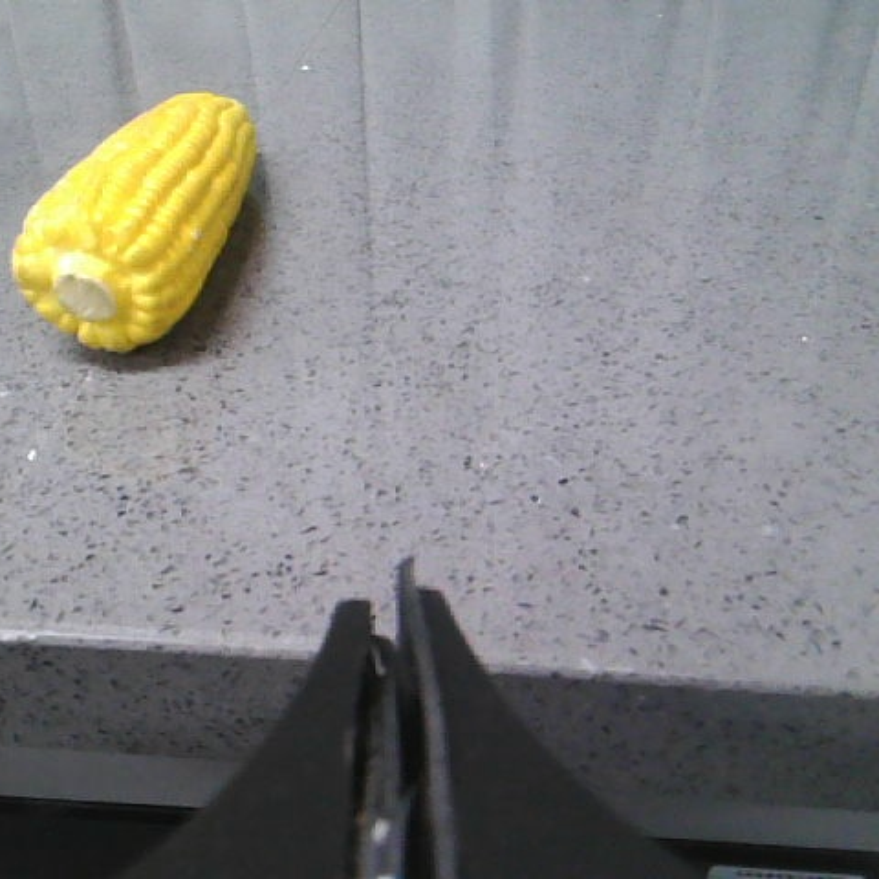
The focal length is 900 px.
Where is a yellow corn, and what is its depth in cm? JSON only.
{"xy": [118, 246], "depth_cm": 24.7}
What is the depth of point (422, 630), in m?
0.100
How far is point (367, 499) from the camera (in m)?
0.216
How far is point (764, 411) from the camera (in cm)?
24.0
